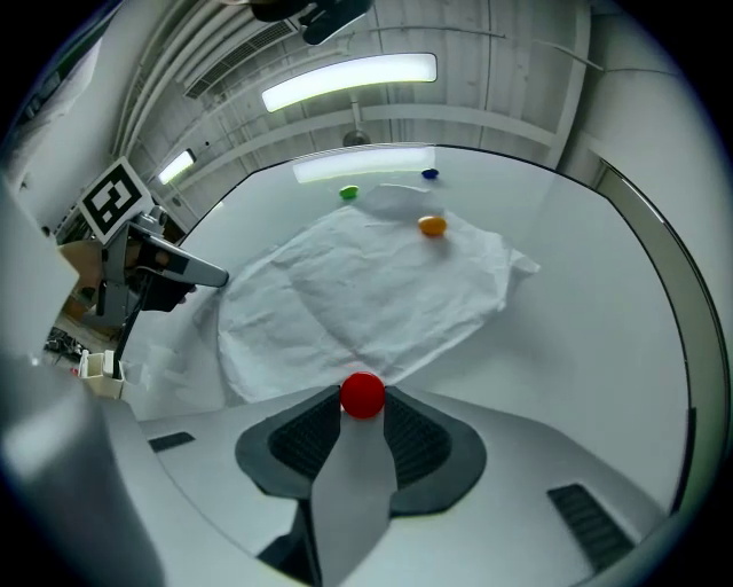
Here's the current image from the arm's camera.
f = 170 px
nearest to cam (the point at (395, 417)|the small blue magnet located at (430, 174)): The point at (395, 417)
the point at (301, 296) camera range: 15.4 cm
depth of the point at (361, 390): 10.2 cm
distance from camera to the point at (373, 161): 31.5 cm
spatial distance the point at (395, 417) to the small blue magnet located at (430, 174): 31.6 cm
lens-to-point at (328, 178) distance: 30.0 cm
the point at (337, 211) range from camera: 21.9 cm
the point at (386, 334) distance from lens: 12.3 cm
